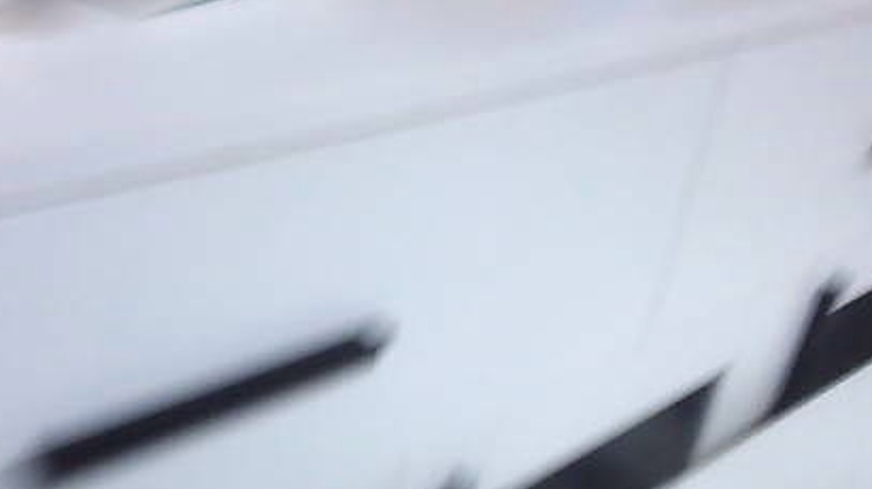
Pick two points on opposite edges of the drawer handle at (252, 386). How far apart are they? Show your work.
Actual size ≈ 15.5 cm
Opposite edges: (31, 474), (389, 332)
Size in the image = √((389 − 31)² + (474 − 332)²) = 385 px
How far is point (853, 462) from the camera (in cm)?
70.2
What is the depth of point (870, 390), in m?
0.778
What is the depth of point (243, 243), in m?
0.338
